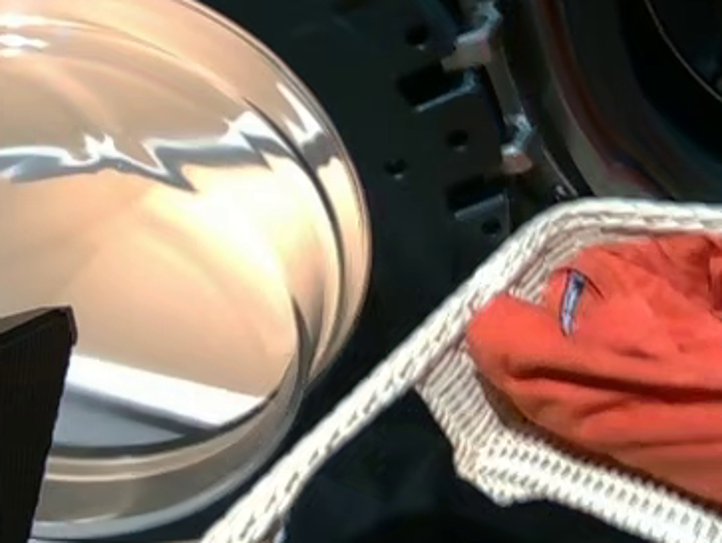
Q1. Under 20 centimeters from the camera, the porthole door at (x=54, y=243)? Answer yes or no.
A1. No

